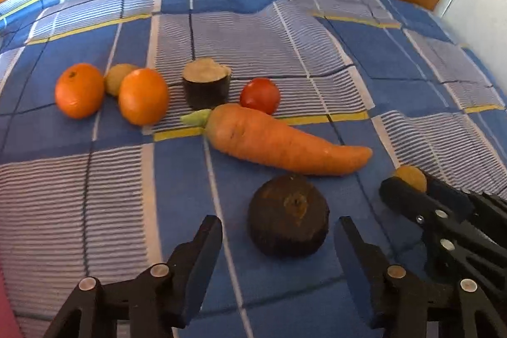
Query: If this shot were displayed unmirrored, unlike a selfie preview, is the small yellowish fruit located at 118,72 on the right or left of the dark round fruit located at 287,215?
Result: Left.
Query: For someone standing across from the camera and looking straight back at it, is the small yellowish fruit located at 118,72 to the right or left of the dark round fruit located at 287,215?
Result: Right.
Query: Treating the image as a 2D array with row 0 at the bottom, is the dark round fruit located at 287,215 in a lower-numbered row than the small yellowish fruit located at 118,72?
Result: Yes.
